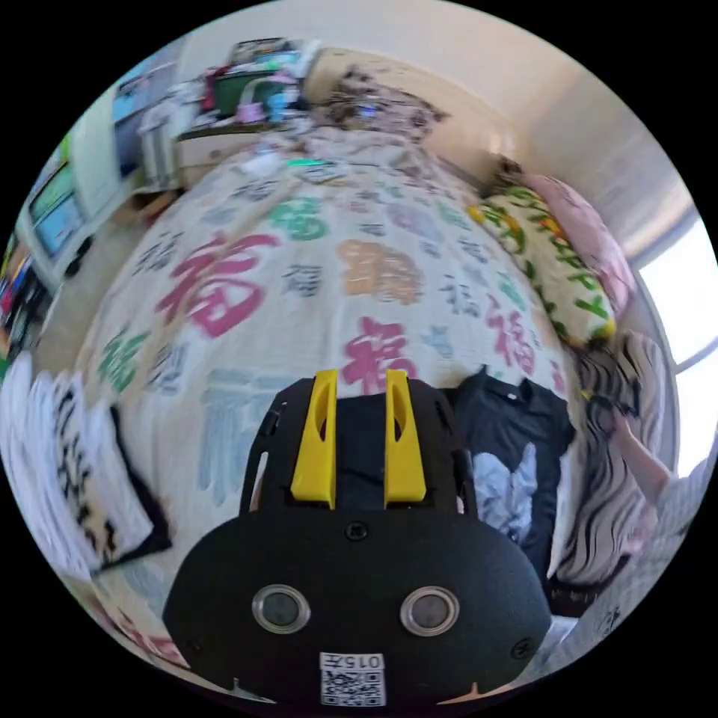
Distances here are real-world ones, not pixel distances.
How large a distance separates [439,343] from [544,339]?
21.30 inches

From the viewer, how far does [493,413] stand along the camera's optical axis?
35.7cm

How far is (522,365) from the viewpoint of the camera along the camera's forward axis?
0.449 meters

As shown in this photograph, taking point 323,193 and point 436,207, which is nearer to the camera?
point 323,193

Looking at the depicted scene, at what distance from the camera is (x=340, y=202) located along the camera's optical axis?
0.438 m

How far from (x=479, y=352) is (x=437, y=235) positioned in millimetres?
368

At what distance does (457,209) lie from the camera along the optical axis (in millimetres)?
647

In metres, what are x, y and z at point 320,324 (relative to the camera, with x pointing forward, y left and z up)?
(0.309, 0.062, 0.064)

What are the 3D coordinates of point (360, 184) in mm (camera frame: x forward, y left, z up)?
(504, 2, 565)

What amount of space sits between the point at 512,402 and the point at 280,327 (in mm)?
482

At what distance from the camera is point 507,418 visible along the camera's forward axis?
0.369 metres

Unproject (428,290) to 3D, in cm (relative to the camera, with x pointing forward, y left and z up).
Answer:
(40.9, -14.1, 16.0)

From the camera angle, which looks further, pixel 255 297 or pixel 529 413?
pixel 529 413

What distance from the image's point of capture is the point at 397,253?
0.422 metres

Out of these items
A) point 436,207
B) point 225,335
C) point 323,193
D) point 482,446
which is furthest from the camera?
point 436,207

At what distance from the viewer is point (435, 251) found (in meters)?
0.474

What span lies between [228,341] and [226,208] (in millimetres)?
345

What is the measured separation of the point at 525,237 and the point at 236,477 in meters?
1.245

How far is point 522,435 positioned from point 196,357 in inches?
24.59

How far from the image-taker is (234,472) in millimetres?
211

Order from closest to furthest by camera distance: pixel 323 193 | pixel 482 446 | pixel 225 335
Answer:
pixel 225 335, pixel 482 446, pixel 323 193

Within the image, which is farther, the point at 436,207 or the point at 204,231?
the point at 436,207

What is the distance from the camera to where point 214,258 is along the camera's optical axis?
283 mm
